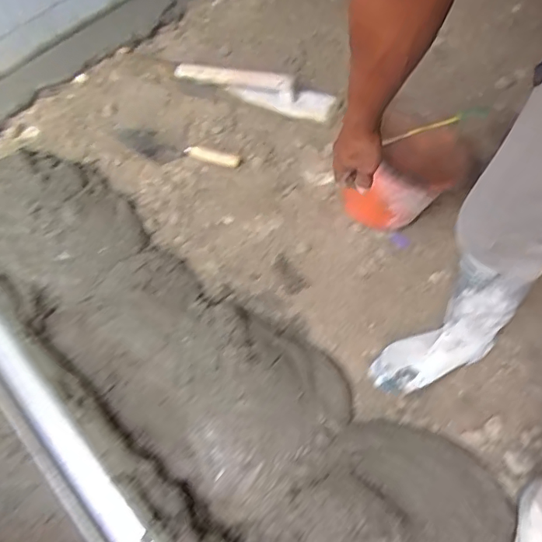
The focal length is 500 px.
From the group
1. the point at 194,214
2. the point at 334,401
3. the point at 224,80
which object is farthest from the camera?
the point at 224,80

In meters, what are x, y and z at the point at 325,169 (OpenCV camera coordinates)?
(0.140, -0.258, 1.295)

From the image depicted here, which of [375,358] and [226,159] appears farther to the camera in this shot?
[226,159]

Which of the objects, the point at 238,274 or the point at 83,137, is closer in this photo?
the point at 238,274

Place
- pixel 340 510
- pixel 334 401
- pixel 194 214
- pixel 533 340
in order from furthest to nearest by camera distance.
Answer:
1. pixel 194 214
2. pixel 533 340
3. pixel 334 401
4. pixel 340 510

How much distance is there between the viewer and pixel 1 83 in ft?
4.57

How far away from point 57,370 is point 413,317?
2.392ft

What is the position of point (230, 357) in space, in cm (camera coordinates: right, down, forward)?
(-7.5, 16.3, 93.7)

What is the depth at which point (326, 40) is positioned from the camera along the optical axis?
156.1 cm

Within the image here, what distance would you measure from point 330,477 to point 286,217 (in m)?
0.62

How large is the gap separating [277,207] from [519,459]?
2.477 feet

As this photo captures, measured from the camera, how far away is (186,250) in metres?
1.17

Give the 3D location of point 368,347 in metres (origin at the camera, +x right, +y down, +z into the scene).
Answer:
(0.204, 0.161, 1.034)

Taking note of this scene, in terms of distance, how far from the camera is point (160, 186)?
1.29 metres

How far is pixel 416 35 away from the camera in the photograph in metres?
0.50

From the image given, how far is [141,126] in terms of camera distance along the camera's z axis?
1363mm

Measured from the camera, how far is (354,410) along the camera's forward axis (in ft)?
3.10

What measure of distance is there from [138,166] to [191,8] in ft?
2.04

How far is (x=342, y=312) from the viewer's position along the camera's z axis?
107.9cm

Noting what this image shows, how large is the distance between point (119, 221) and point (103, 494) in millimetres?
596

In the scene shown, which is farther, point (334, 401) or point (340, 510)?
point (334, 401)

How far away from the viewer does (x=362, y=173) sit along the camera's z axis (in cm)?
70.4

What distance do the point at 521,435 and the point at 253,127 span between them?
0.98 m
